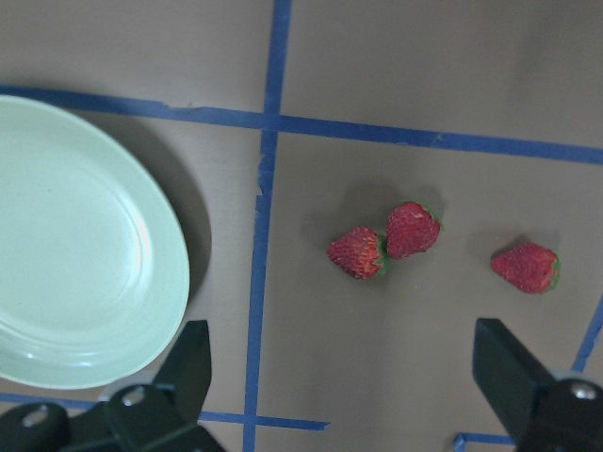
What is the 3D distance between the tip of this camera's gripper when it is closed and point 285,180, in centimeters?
13.3

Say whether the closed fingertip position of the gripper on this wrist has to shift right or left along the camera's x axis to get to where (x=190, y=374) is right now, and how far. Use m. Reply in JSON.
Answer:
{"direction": "left", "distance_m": 0.044}

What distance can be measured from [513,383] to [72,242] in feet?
0.884

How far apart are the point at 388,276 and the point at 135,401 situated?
22.0 centimetres

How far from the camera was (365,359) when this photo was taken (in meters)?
0.323

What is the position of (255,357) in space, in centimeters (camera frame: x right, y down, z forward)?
(-3.9, 9.8, 32.5)

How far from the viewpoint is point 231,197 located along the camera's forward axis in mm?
276

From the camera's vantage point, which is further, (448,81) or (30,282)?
(30,282)

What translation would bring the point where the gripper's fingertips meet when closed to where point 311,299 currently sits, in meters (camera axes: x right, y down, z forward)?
(-0.010, 0.013, 0.146)

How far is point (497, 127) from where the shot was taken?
10.05 inches

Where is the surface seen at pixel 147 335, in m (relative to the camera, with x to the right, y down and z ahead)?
(-0.109, 0.075, 0.299)

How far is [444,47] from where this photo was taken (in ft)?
0.787

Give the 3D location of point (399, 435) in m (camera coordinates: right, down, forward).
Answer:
(0.072, 0.169, 0.352)

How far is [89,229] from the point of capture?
281 mm

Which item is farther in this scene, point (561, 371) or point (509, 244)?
point (561, 371)

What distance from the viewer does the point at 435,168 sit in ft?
0.873

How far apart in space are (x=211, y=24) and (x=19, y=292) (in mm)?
221

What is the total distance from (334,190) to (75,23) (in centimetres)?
17.2

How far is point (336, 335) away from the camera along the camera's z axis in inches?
12.44

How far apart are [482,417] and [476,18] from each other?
286 mm

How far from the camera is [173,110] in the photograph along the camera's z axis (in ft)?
0.841

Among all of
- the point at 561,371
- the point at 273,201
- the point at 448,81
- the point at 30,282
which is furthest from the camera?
the point at 561,371

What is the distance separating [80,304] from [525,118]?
30.9 cm

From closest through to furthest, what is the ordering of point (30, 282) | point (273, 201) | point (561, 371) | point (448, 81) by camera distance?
point (448, 81) → point (273, 201) → point (30, 282) → point (561, 371)

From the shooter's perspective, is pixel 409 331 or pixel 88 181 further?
pixel 409 331

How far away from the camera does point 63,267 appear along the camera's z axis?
0.293 m

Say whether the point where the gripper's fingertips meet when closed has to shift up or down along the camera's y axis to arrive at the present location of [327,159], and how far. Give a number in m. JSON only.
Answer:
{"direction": "up", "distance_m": 0.078}
